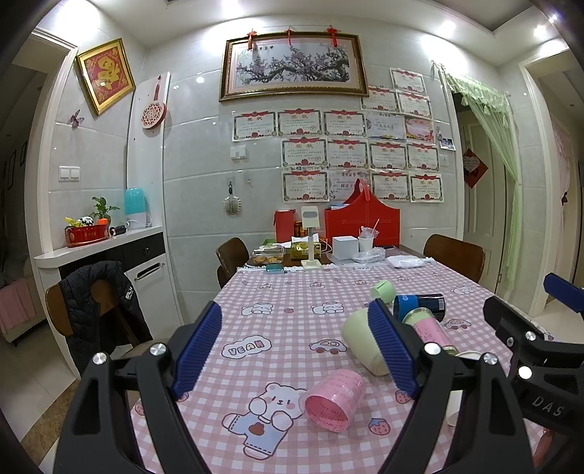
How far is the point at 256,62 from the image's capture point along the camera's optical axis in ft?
3.78

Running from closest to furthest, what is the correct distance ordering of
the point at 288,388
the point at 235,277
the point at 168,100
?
the point at 288,388, the point at 235,277, the point at 168,100

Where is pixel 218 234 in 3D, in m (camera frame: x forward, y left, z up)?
(1.403, 0.487, 0.062)

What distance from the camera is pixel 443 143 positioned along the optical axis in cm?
123.8

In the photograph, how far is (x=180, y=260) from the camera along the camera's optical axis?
144.3 centimetres

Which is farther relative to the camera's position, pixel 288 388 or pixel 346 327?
pixel 346 327

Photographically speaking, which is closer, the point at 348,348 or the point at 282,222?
the point at 348,348

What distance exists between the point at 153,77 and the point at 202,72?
1.447 ft

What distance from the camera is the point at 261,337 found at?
1.409 feet

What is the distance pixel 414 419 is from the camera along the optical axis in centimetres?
4.2

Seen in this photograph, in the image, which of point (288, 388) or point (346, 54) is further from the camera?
point (346, 54)

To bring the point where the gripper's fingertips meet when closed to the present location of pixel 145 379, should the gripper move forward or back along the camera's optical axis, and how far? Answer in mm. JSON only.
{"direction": "back", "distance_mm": 77}

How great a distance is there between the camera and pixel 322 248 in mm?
1199

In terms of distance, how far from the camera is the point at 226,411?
0.778 feet

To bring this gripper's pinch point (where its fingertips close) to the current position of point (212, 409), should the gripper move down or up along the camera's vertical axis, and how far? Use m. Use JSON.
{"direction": "down", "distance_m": 0.197}

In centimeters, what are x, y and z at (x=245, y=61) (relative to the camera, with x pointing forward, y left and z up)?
(114.9, 33.2, 127.0)

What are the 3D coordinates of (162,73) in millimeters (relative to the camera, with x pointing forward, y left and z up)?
(1135, 1022, 1332)

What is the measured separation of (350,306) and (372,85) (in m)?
1.45

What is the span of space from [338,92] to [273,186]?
76.3 cm

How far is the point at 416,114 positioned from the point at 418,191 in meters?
0.56

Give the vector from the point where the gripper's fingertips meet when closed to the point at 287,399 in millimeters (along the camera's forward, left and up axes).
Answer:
(136, 9, -186)

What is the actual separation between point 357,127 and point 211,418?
1510 millimetres

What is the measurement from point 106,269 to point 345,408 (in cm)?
96.9

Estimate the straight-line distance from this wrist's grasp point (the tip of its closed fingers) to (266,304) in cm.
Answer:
46.6

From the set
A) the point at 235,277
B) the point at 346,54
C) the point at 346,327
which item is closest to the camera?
the point at 346,327

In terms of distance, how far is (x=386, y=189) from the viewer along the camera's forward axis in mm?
1325

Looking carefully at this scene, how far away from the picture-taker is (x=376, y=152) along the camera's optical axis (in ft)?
4.20
